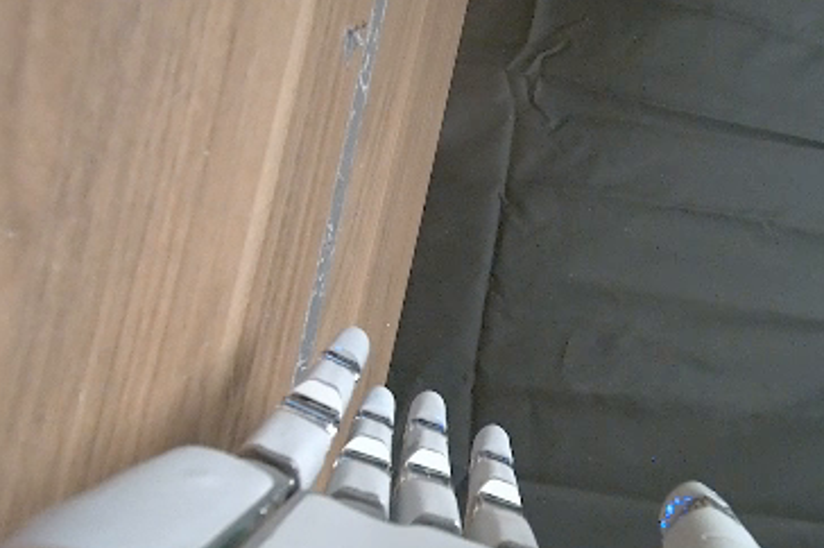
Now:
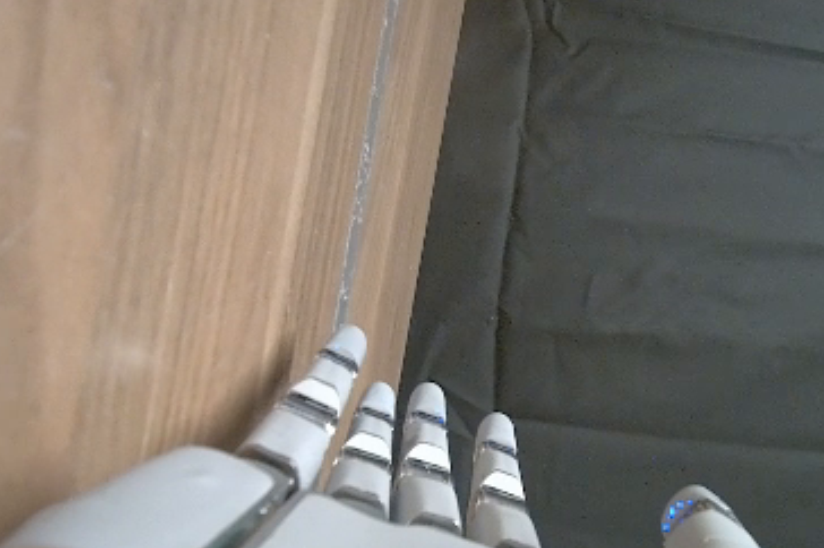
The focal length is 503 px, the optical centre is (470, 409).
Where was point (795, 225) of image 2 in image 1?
[766, 296]
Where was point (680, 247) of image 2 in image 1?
[654, 313]
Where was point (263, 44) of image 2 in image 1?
[204, 159]
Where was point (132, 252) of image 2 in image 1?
[38, 372]
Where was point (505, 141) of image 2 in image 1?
[487, 206]
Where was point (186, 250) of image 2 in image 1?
[106, 358]
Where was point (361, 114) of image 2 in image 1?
[324, 198]
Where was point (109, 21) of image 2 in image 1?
[19, 174]
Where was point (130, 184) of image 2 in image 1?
[38, 312]
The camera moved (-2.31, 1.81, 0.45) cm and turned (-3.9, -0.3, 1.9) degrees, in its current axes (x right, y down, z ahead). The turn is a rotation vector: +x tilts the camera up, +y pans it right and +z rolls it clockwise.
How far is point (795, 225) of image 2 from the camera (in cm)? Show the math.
Match in image 1: (766, 296)
Lens distortion: small, but non-square pixels can throw off triangulation
Depth by eye ~ 52.1 cm
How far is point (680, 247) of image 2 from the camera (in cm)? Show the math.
Match in image 1: (654, 313)
Lens distortion: small, but non-square pixels can throw off triangulation
Depth by eye ~ 52.3 cm
